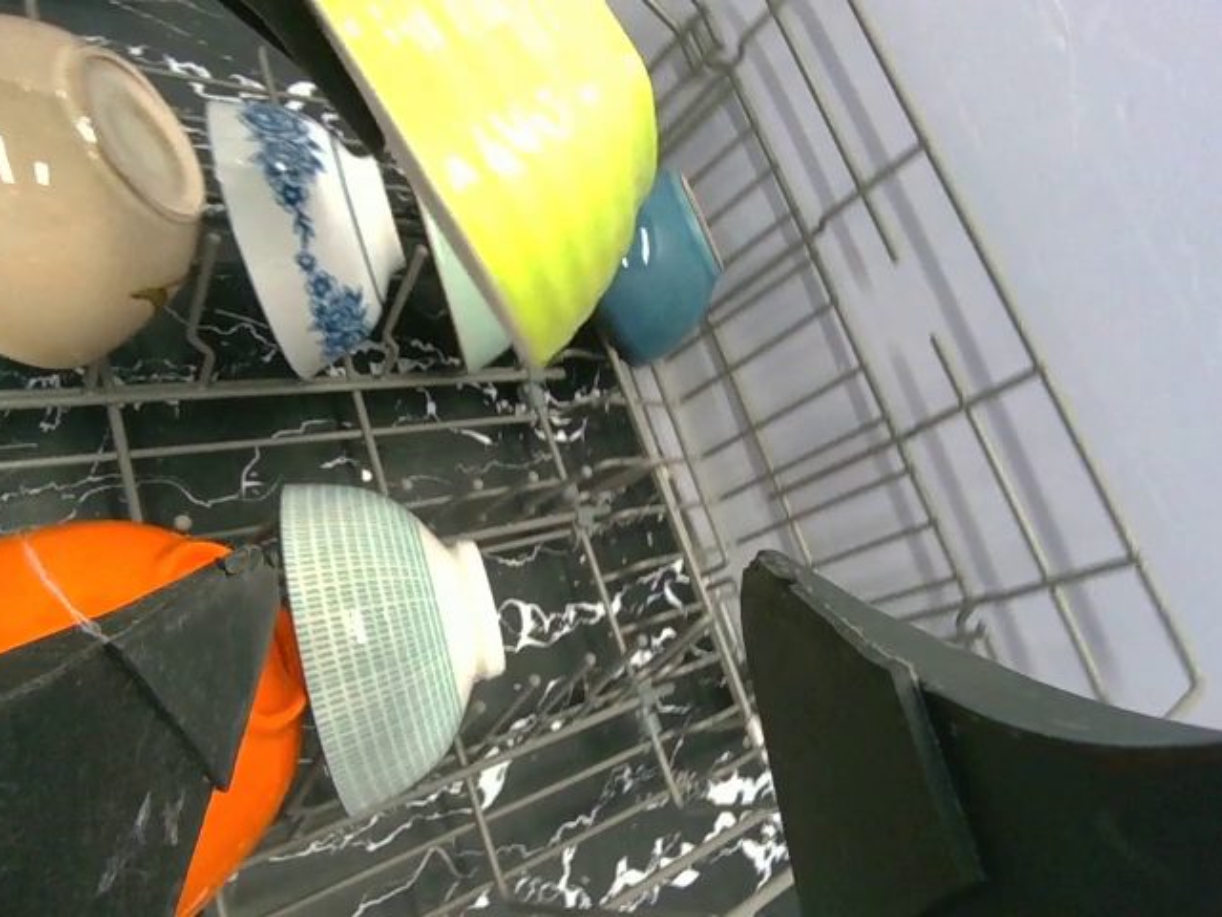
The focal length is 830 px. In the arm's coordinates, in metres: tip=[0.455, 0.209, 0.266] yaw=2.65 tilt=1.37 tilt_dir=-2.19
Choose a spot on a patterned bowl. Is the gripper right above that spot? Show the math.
Patterned bowl: at (394, 616)
Spot straight below the gripper: (308, 672)
Offset right in the picture ≈ 0.024 m
Offset up in the picture ≈ 0.019 m
Picture right, in the arm's axes = (cos(yaw), sin(yaw)) = (cos(2.65), sin(2.65)) = (-0.882, 0.472)
Picture up, in the arm's axes = (-sin(yaw), cos(yaw)) = (-0.472, -0.882)
Move = offset right * picture right + offset up * picture up = 0.024 * (-0.882, 0.472) + 0.019 * (-0.472, -0.882) = (-0.030, -0.005) m
New position = tip + move = (0.455, 0.209) + (-0.030, -0.005) = (0.425, 0.204) m
Length of the move = sqrt((-0.030)^2 + (-0.005)^2) = 0.030 m
Lined up (within 0.02 m)? 0.030 >= 0.02, so no
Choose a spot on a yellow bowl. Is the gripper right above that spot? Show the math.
Yellow bowl: at (501, 81)
Spot straight below the gripper: (308, 672)
Offset right in the picture ≈ -0.023 m (as if seen from straight overhead; perspective puts the point's pixel right of the landing spot)
Offset up in the picture ≈ 0.073 m
Picture right, in the arm's axes = (cos(yaw), sin(yaw)) = (cos(2.65), sin(2.65)) = (-0.882, 0.472)
Picture up, in the arm's axes = (-sin(yaw), cos(yaw)) = (-0.472, -0.882)
Move = offset right * picture right + offset up * picture up = -0.023 * (-0.882, 0.472) + 0.073 * (-0.472, -0.882) = (-0.014, -0.075) m
New position = tip + move = (0.455, 0.209) + (-0.014, -0.075) = (0.441, 0.134) m
Length of the move = sqrt((-0.014)^2 + (-0.075)^2) = 0.076 m
Lined up (within 0.02 m)? 0.076 >= 0.02, so no
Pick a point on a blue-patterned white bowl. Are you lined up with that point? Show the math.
Blue-patterned white bowl: at (304, 191)
Spot straight below the gripper: (308, 672)
Offset right in the picture ≈ -0.018 m
Offset up in the picture ≈ 0.179 m
Picture right, in the arm's axes = (cos(yaw), sin(yaw)) = (cos(2.65), sin(2.65)) = (-0.882, 0.472)
Picture up, in the arm's axes = (-sin(yaw), cos(yaw)) = (-0.472, -0.882)
Move = offset right * picture right + offset up * picture up = -0.018 * (-0.882, 0.472) + 0.179 * (-0.472, -0.882) = (-0.069, -0.166) m
New position = tip + move = (0.455, 0.209) + (-0.069, -0.166) = (0.386, 0.043) m
Length of the move = sqrt((-0.069)^2 + (-0.166)^2) = 0.180 m
Lined up (within 0.02 m)? 0.180 >= 0.02, so no
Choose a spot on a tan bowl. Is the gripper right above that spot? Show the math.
Tan bowl: at (12, 170)
Spot straight below the gripper: (308, 672)
Offset right in the picture ≈ -0.103 m
Offset up in the picture ≈ 0.133 m
Picture right, in the arm's axes = (cos(yaw), sin(yaw)) = (cos(2.65), sin(2.65)) = (-0.882, 0.472)
Picture up, in the arm's axes = (-sin(yaw), cos(yaw)) = (-0.472, -0.882)
Move = offset right * picture right + offset up * picture up = -0.103 * (-0.882, 0.472) + 0.133 * (-0.472, -0.882) = (0.028, -0.166) m
New position = tip + move = (0.455, 0.209) + (0.028, -0.166) = (0.483, 0.043) m
Length of the move = sqrt(0.028^2 + (-0.166)^2) = 0.168 m
Lined up (within 0.02 m)? 0.168 >= 0.02, so no
